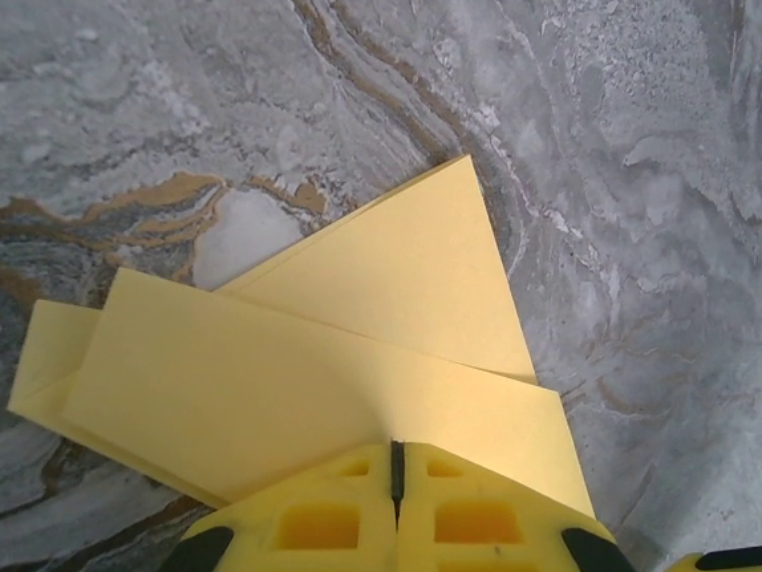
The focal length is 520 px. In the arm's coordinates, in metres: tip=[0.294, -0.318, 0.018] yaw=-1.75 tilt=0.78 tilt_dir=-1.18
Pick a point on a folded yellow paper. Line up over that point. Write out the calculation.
Folded yellow paper: at (357, 360)
Spot straight below the gripper: (383, 469)
Offset right in the picture ≈ -0.007 m
Offset up in the picture ≈ 0.021 m
Picture right, in the arm's axes = (cos(yaw), sin(yaw)) = (cos(-1.75), sin(-1.75)) = (-0.178, -0.984)
Picture up, in the arm's axes = (-sin(yaw), cos(yaw)) = (0.984, -0.178)
Move = offset right × picture right + offset up × picture up = -0.007 × (-0.178, -0.984) + 0.021 × (0.984, -0.178) = (0.022, 0.003) m
New position = tip + move = (0.294, -0.318) + (0.022, 0.003) = (0.316, -0.315) m
Distance to move = √(0.022² + 0.003²) = 0.022 m
Already lined up (within 0.02 m)? 0.022 ≥ 0.02, so no
